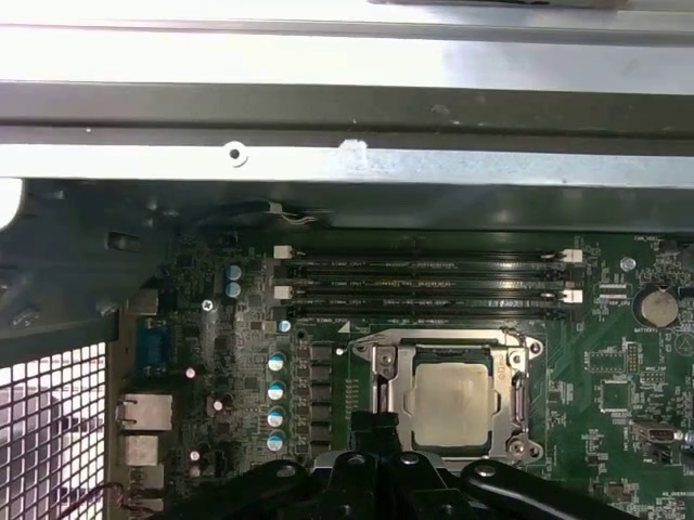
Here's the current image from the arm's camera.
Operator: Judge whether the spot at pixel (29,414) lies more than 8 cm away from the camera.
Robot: Yes.
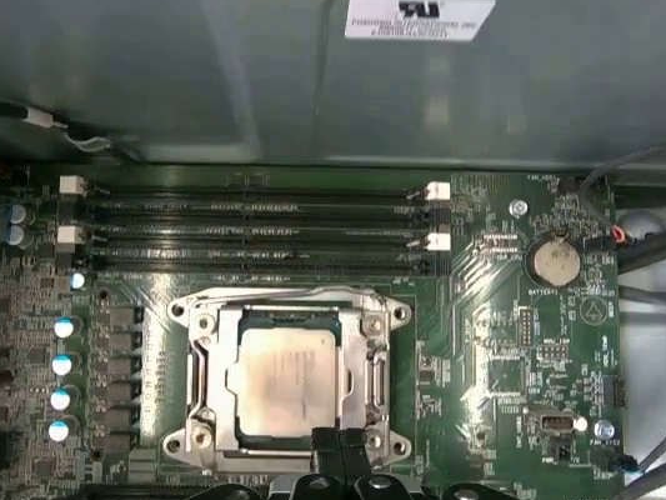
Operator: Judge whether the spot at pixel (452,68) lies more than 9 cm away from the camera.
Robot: Yes.
